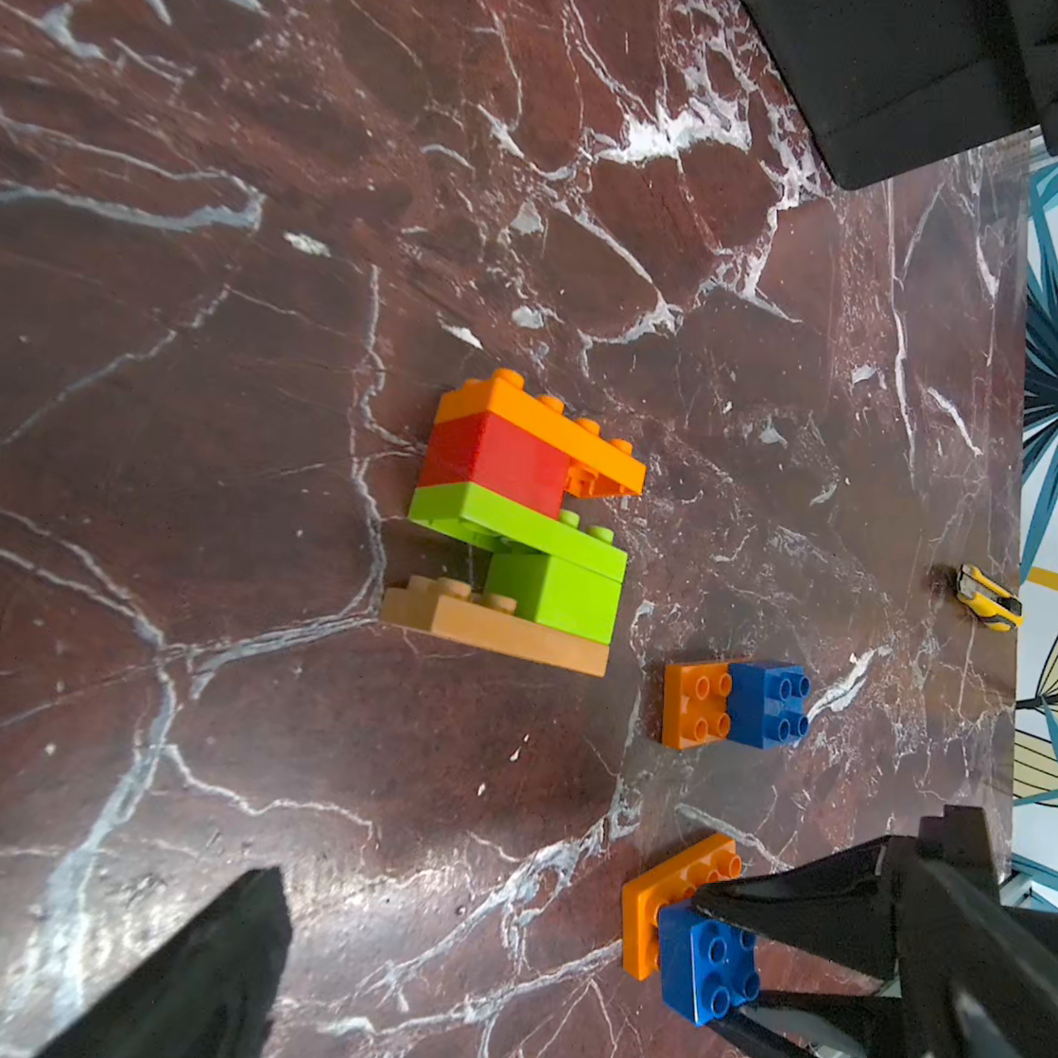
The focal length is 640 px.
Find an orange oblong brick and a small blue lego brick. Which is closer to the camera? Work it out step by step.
Orange oblong brick: pixel (667, 883), depth ≈ 25.6 cm
Small blue lego brick: pixel (704, 958), depth ≈ 22.9 cm
Depths: 22.9 < 25.6
Closer to the camera: small blue lego brick
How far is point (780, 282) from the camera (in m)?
0.33
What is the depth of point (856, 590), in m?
0.39
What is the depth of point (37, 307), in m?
0.13
